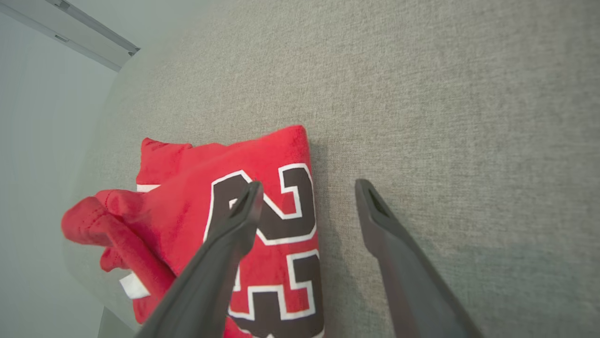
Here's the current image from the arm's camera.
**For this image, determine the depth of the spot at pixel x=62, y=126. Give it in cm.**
From the lens, the spot at pixel x=62, y=126 is about 74.0 cm away.

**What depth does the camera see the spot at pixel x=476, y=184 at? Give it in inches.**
The distance between the lens and the spot at pixel x=476, y=184 is 4.1 in.

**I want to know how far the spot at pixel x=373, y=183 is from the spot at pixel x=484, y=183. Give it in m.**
The real-world distance between the spot at pixel x=373, y=183 and the spot at pixel x=484, y=183 is approximately 0.050 m.

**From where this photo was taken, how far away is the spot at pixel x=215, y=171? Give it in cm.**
The spot at pixel x=215, y=171 lies at roughly 16.1 cm from the camera.

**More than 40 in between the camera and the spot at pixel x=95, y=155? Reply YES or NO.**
NO

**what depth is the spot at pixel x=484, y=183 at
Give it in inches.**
The spot at pixel x=484, y=183 appears at a camera distance of 4.0 in.

